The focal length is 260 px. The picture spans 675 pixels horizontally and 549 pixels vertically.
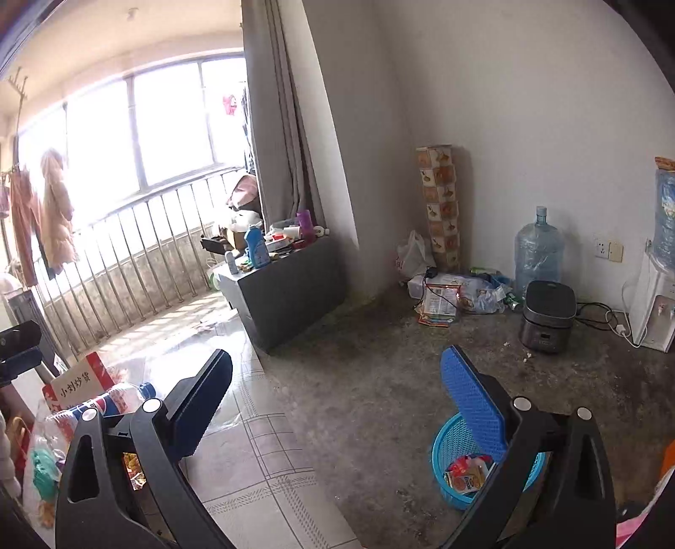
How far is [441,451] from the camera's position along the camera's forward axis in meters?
0.425

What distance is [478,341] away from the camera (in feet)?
3.141

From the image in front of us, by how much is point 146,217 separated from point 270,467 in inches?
93.61

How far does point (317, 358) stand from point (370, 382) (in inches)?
11.28

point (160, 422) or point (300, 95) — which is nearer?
point (160, 422)

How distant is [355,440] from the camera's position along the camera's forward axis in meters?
0.699

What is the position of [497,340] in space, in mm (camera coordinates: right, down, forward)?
(687, 258, 920)

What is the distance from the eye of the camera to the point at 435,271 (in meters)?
1.406

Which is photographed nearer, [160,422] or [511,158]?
[160,422]

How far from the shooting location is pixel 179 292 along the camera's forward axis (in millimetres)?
2149

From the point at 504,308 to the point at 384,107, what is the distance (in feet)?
4.198

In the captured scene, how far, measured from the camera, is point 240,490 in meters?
0.191

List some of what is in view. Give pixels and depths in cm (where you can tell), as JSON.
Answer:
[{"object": "grey cabinet", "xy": [291, 292], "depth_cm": 125.5}, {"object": "large water jug", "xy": [538, 249]}, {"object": "rice cooker", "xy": [546, 317], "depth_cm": 68.7}, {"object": "bottle", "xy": [120, 399]}, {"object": "water dispenser", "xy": [654, 296]}, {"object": "basket", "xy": [447, 490]}]

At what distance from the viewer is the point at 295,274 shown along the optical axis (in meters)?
1.256

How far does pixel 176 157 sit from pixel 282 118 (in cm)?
142.0

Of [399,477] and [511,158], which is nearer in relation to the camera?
[399,477]

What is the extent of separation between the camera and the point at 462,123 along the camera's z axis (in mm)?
1135

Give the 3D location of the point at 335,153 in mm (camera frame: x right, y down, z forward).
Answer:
(5, -637, 1216)
